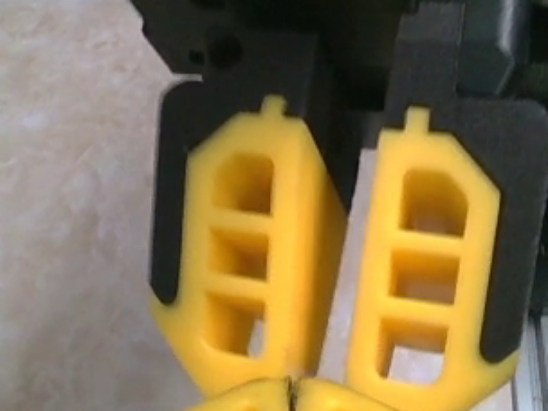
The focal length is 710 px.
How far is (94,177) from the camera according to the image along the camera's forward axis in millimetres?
549

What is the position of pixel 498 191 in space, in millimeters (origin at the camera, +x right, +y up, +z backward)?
(34, 2, -107)

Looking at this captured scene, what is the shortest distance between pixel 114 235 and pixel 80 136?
11.6cm

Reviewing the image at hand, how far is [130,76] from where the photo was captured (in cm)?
62.7

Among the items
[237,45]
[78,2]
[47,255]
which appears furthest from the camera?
[78,2]

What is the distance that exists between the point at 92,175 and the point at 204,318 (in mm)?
451

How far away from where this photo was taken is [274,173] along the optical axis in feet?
0.384

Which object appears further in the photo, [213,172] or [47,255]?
[47,255]

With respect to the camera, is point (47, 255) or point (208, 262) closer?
point (208, 262)

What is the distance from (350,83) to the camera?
0.142 metres

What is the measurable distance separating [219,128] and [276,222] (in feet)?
0.061

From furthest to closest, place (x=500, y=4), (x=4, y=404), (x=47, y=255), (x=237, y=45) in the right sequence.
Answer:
1. (x=47, y=255)
2. (x=4, y=404)
3. (x=237, y=45)
4. (x=500, y=4)

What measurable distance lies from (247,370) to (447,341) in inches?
1.29

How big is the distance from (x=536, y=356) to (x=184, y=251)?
34.8 centimetres

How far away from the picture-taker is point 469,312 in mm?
108

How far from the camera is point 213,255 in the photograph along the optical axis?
0.121 m

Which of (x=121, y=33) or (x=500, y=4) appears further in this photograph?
(x=121, y=33)

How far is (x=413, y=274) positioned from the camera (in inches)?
4.53

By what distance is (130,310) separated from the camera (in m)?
0.464

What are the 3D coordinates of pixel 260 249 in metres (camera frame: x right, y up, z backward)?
(-0.002, -0.007, -0.123)

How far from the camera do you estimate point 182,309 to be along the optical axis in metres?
0.121

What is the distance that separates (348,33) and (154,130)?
0.468m

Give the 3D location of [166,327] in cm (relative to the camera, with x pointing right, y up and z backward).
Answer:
(-1.8, -2.0, -12.2)
